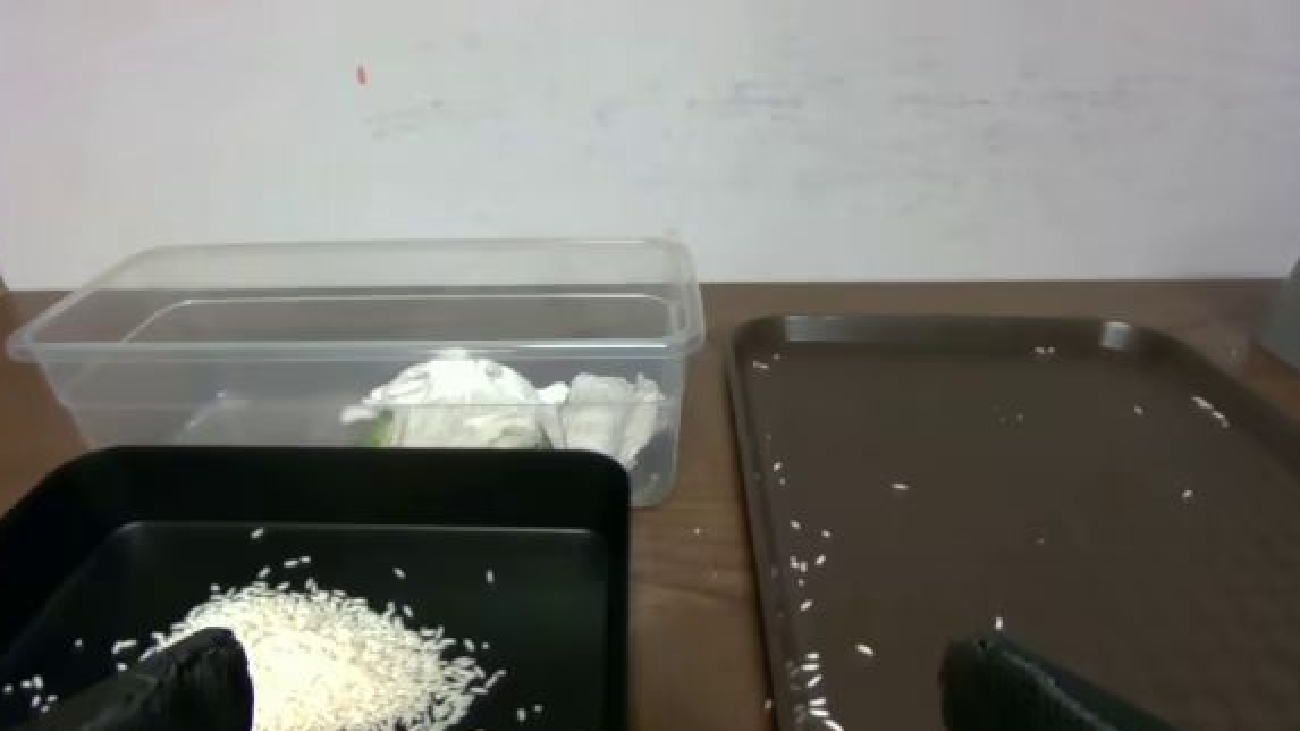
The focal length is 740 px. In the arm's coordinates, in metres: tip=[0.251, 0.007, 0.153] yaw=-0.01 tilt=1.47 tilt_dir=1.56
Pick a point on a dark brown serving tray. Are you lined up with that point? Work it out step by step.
Dark brown serving tray: at (1096, 523)
Where the gripper would land, going straight down: below the picture
Gap right in the picture ≈ 0.238 m
Gap up in the picture ≈ 0.207 m
Picture right, in the arm's axes = (cos(yaw), sin(yaw)) = (cos(-0.01), sin(-0.01)) = (1.000, -0.010)
Picture up, in the arm's axes = (-sin(yaw), cos(yaw)) = (0.010, 1.000)
Move = gap right × picture right + gap up × picture up = 0.238 × (1.000, -0.010) + 0.207 × (0.010, 1.000) = (0.240, 0.205) m
Target = tip + move = (0.251, 0.007) + (0.240, 0.205) = (0.491, 0.212) m
Length of the move = √(0.240² + 0.205²) = 0.316 m
Lined up (within 0.02 m)? 0.316 ≥ 0.02, so no
